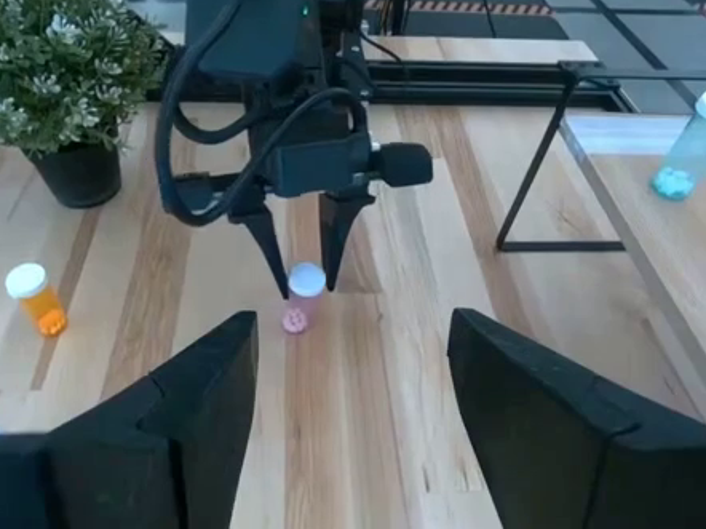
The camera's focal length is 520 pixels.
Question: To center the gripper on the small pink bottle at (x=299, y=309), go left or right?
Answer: Left.

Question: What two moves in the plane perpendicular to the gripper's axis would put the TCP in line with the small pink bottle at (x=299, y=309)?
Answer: Left 0.6 in and down 5.1 in.

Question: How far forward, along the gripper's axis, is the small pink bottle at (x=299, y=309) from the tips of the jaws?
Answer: 10.2 in.

